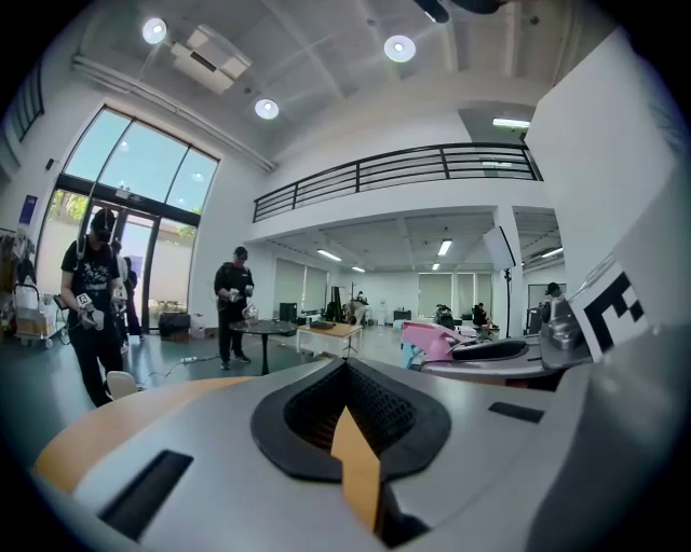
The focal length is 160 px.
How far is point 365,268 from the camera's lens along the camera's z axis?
4.826 meters

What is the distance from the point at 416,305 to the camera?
4.286 metres

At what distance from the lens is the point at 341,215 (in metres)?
2.106

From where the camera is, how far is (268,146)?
9.650ft

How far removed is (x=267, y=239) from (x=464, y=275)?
17.559 ft

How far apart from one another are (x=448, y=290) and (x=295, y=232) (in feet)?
13.690

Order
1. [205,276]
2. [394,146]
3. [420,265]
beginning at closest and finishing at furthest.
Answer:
[394,146], [205,276], [420,265]

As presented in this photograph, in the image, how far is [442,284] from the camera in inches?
165.31

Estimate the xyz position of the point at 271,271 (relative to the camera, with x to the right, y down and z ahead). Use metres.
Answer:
(-1.695, -0.204, 3.623)

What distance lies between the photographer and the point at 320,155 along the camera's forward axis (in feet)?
8.467

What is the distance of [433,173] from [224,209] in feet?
11.606

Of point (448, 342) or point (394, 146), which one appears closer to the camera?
point (448, 342)

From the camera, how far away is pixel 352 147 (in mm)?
2296

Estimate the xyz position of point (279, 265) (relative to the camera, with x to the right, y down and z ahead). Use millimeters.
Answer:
(-1599, -348, 3845)

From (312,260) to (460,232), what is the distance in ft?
12.407

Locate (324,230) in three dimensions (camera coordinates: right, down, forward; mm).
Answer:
(-360, -908, 2886)

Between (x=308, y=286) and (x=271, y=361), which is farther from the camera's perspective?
(x=308, y=286)

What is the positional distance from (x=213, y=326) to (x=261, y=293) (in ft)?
4.014

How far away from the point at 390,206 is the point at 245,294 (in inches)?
78.23

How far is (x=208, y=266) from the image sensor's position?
2.438m

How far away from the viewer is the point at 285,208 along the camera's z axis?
2773 millimetres

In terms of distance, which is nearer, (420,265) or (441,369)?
(441,369)

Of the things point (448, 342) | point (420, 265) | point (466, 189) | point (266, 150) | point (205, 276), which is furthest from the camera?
point (420, 265)
